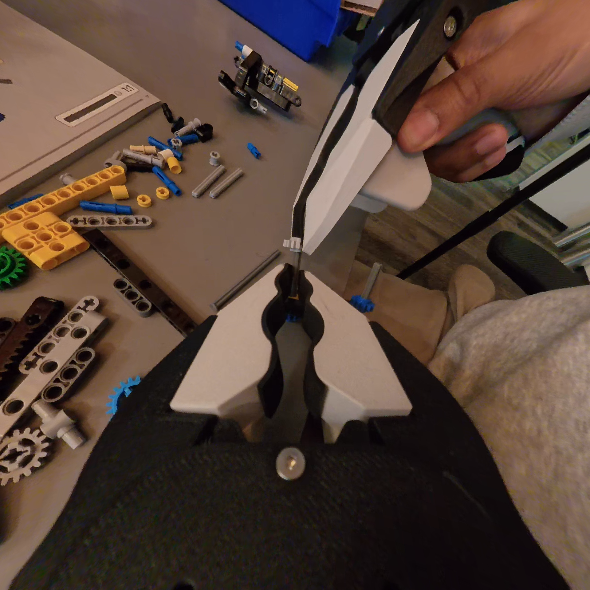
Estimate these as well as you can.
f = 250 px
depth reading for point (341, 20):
32.3 cm
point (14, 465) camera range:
8.8 cm
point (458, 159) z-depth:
14.6 cm
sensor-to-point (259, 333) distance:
8.8 cm
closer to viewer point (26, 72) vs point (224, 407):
point (224, 407)
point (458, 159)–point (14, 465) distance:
24.8 cm
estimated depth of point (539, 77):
11.2 cm
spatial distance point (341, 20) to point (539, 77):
33.9 cm
